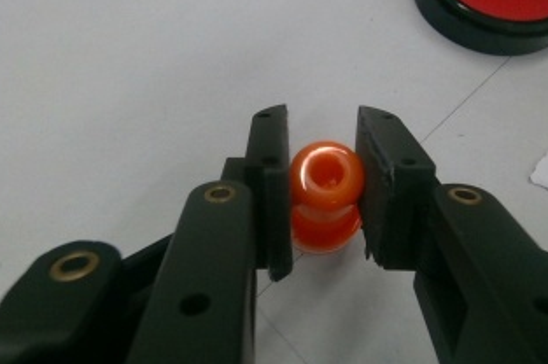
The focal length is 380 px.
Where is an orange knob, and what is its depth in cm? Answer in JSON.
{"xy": [324, 167], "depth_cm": 10.3}
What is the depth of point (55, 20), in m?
0.159
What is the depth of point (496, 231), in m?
0.067
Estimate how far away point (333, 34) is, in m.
0.157
